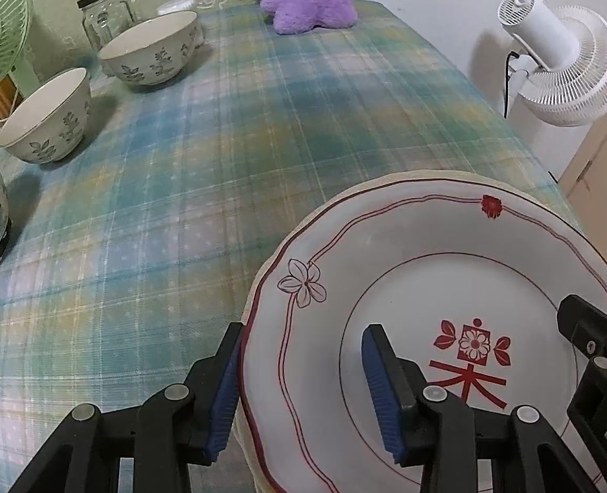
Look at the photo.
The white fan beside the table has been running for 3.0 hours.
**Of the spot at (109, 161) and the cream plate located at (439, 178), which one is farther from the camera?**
The spot at (109, 161).

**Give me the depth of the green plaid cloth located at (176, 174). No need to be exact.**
0.24m.

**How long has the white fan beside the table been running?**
3.0 hours

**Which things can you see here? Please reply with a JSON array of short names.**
["plate", "bowls", "tablecloth", "glass jar", "soft toy", "fans", "gripper fingers"]

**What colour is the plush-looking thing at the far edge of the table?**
It is purple.

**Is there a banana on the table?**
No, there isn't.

